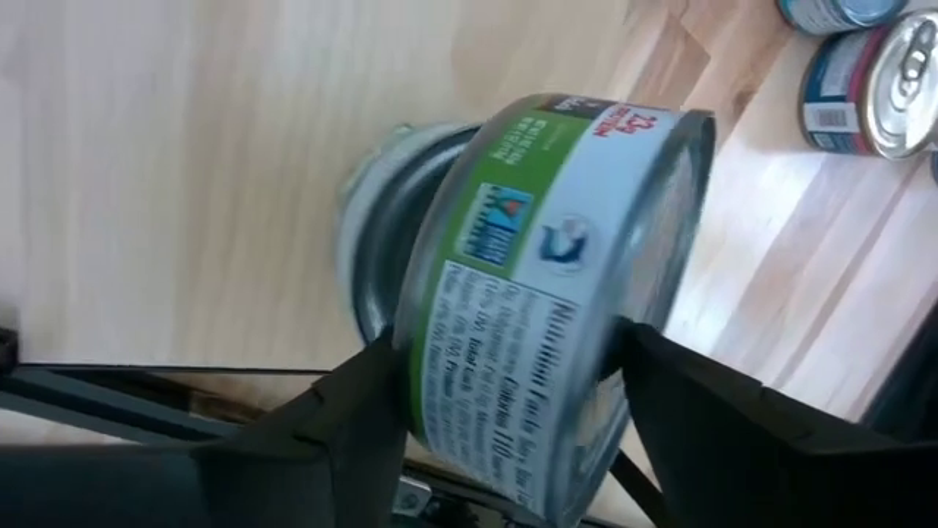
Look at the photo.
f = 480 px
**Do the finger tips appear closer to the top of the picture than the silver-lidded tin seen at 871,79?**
no

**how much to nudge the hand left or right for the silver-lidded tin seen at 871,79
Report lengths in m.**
0.219 right

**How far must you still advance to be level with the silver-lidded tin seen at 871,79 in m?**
0.196

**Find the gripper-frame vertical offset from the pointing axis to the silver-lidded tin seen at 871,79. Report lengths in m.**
0.065 up

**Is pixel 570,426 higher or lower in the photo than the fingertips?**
lower

